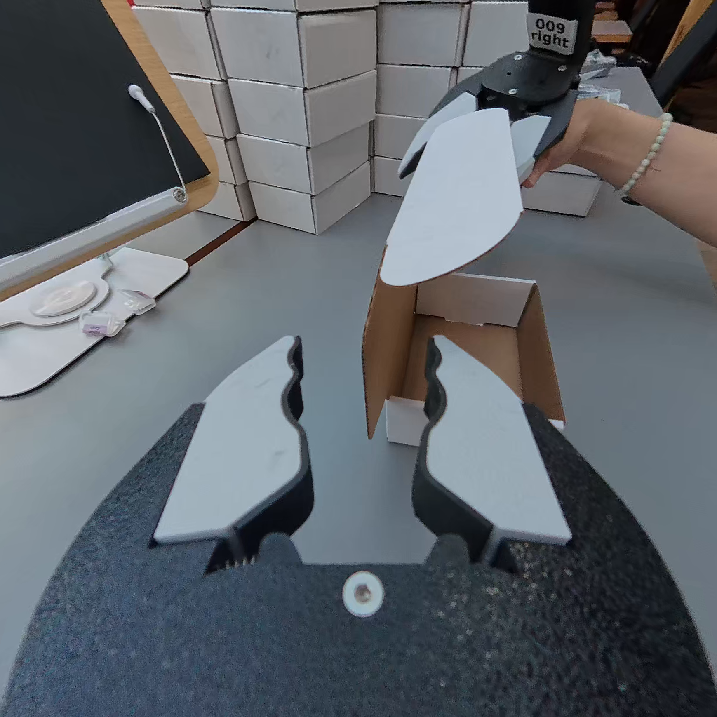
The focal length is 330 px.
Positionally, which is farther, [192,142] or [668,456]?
[192,142]

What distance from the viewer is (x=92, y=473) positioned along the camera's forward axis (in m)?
0.240

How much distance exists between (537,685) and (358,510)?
0.188 metres

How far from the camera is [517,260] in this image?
0.414 metres

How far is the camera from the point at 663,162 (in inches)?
12.00

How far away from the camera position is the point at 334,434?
0.255 m

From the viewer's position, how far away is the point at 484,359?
0.989ft

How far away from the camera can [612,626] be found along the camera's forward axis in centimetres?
4.7

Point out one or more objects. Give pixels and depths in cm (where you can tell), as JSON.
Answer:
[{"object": "bead bracelet", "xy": [651, 153]}, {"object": "grey table", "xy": [269, 270], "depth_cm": 41.4}, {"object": "cardboard box", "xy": [466, 300], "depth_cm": 31.5}, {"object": "white stand", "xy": [151, 271], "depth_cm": 41.1}]

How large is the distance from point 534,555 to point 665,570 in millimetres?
21

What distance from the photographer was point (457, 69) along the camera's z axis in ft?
1.380

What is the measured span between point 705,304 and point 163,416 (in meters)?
0.542

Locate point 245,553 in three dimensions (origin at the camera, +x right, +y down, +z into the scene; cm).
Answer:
(-2.2, 3.8, 6.4)

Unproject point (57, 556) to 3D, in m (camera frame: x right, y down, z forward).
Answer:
(-0.182, 0.121, 0.203)

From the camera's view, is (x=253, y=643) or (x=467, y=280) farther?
(x=467, y=280)

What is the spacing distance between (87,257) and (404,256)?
0.923 ft

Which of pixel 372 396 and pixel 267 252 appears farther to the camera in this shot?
pixel 267 252

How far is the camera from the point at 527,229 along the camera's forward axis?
0.468 meters
